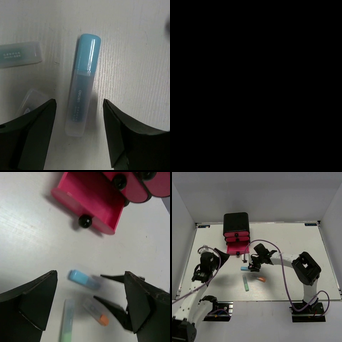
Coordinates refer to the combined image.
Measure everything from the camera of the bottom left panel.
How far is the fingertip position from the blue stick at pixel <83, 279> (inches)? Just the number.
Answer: 7.2
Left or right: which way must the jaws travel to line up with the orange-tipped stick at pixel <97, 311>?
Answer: right
